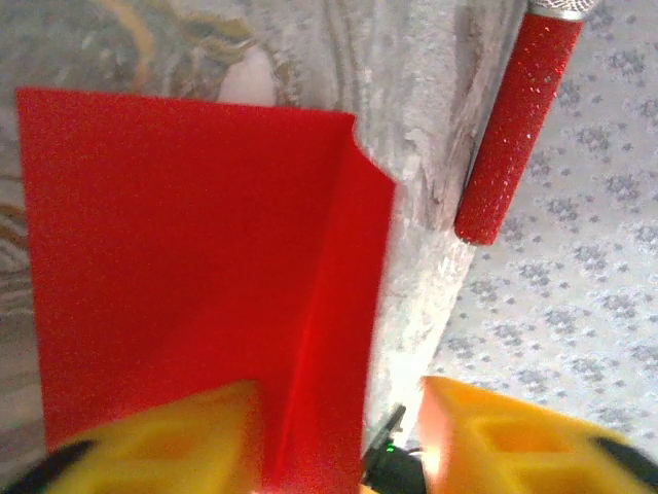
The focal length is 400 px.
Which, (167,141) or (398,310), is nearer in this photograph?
(167,141)

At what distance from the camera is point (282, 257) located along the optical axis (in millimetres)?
114

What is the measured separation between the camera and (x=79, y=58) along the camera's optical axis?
60mm

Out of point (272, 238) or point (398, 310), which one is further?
point (398, 310)

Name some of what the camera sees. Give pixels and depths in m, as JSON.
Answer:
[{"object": "paper", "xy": [185, 257], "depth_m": 0.088}]

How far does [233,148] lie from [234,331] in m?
0.049

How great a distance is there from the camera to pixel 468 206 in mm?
355

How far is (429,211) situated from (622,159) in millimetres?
512

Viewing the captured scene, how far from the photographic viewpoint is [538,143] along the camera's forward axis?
659 millimetres

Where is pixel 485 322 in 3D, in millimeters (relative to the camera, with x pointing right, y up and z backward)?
(274, -135, -727)

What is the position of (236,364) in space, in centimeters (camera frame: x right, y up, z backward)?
(-2.8, -3.3, -11.5)

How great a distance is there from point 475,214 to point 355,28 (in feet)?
0.863

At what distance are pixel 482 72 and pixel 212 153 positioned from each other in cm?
24.1

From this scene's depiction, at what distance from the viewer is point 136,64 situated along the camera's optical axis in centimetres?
6.8

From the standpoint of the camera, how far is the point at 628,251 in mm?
620

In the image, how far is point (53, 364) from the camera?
0.245ft

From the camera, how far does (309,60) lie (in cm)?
10.7

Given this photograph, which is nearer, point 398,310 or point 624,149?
point 398,310
